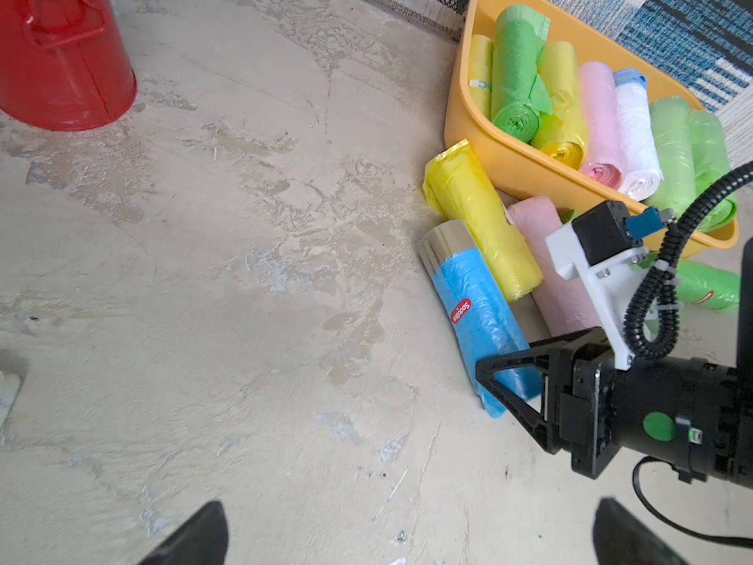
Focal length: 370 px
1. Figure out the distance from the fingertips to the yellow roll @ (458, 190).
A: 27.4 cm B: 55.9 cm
A
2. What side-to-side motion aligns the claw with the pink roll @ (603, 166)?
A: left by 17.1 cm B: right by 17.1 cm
B
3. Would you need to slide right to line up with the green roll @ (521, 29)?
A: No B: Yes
B
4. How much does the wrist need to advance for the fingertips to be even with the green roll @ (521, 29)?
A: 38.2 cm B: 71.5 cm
A
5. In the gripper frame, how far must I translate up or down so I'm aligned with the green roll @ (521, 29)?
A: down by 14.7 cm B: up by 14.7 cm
B
